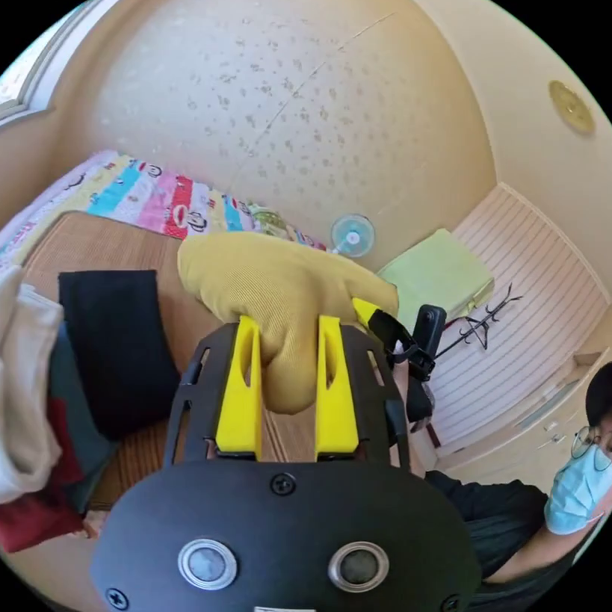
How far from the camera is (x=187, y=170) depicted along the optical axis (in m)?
1.28

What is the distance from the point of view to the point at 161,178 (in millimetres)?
1069

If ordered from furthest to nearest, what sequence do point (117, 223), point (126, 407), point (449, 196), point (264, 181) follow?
point (449, 196), point (264, 181), point (117, 223), point (126, 407)

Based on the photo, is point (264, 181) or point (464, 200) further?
point (464, 200)

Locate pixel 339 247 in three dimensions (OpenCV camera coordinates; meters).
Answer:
(0.333, -0.573, 2.030)

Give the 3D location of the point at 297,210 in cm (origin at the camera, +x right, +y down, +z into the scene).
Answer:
(-7.7, -91.6, 191.6)

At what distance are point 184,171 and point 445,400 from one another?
391.1 centimetres

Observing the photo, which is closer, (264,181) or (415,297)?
(264,181)

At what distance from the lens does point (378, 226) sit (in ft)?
7.77

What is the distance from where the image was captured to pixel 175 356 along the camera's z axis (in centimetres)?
48.1

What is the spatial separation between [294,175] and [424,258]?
6.856ft

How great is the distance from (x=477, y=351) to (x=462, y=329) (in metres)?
0.39

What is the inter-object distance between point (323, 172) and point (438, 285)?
1.97 meters

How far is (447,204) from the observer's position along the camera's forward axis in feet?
7.79

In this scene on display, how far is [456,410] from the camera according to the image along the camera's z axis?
228.8cm

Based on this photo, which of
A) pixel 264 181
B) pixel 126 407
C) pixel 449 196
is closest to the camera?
pixel 126 407

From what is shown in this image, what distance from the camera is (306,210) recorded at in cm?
194.8

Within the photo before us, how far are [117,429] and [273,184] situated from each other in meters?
1.89

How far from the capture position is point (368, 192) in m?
1.98

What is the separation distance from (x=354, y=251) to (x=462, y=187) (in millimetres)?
2033

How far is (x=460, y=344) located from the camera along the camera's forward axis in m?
2.50

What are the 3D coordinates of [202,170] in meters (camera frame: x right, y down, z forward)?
(-0.780, -1.076, 1.336)

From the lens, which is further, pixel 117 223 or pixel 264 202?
pixel 264 202
